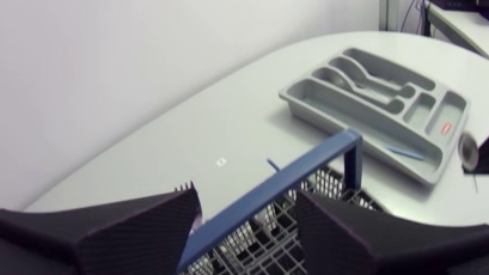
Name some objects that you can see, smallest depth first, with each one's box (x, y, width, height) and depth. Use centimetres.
- gray cutlery tray: [279, 48, 191, 137], 48.6 cm
- metal spoon: [312, 67, 92, 47], 60.8 cm

